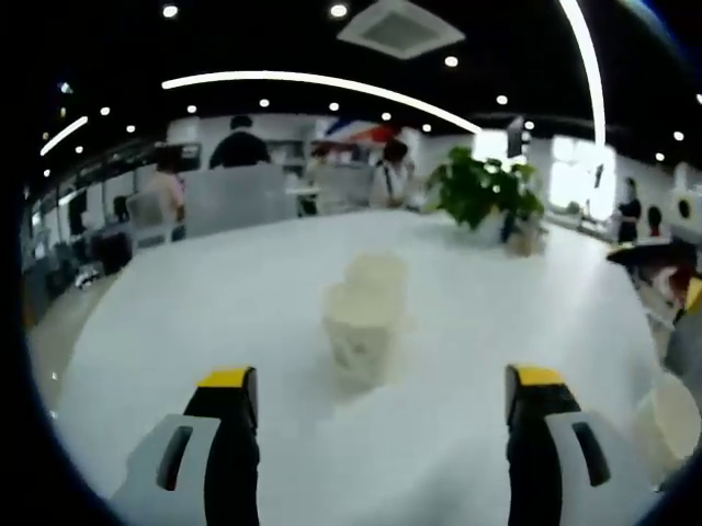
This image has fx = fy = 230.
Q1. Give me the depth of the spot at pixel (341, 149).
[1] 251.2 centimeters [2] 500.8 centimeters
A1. 2

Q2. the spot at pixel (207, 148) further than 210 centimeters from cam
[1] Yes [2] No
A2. 1

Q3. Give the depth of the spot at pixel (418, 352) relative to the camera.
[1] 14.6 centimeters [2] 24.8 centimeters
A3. 2

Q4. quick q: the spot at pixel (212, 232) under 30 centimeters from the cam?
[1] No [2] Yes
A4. 1

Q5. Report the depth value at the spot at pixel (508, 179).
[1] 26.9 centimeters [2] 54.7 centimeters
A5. 2

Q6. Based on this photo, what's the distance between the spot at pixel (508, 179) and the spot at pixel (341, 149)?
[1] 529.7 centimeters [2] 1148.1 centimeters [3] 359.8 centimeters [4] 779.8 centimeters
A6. 1

